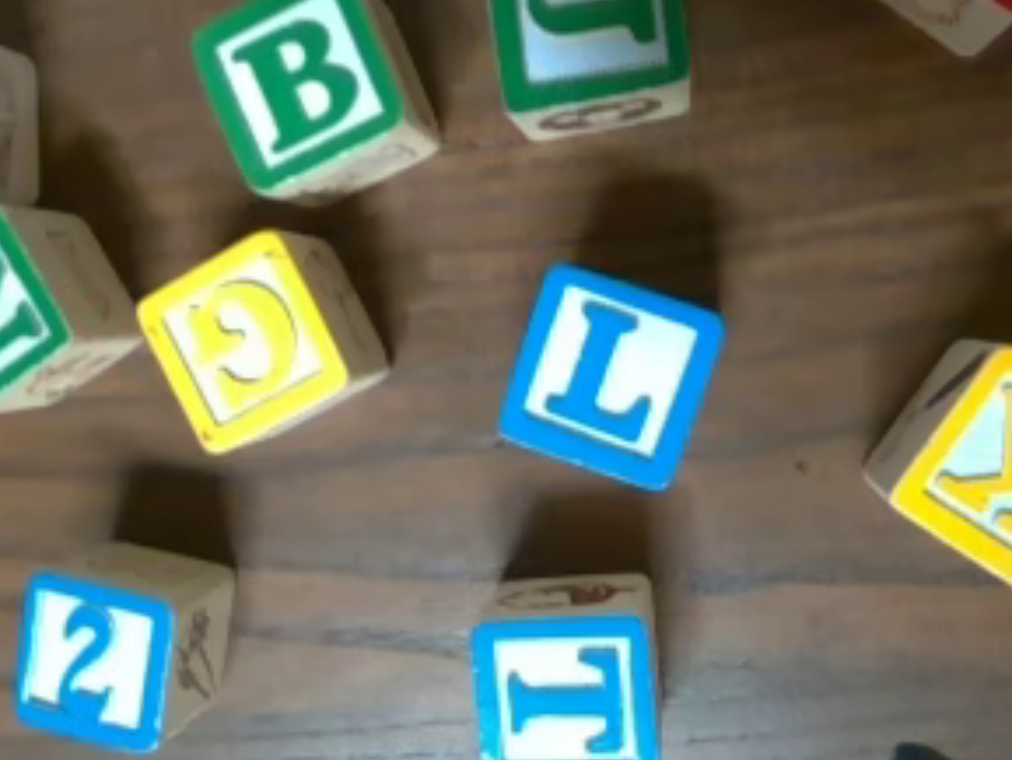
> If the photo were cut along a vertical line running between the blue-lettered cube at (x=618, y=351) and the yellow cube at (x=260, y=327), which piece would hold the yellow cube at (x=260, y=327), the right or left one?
left
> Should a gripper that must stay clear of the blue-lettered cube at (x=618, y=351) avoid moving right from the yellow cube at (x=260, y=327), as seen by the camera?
yes
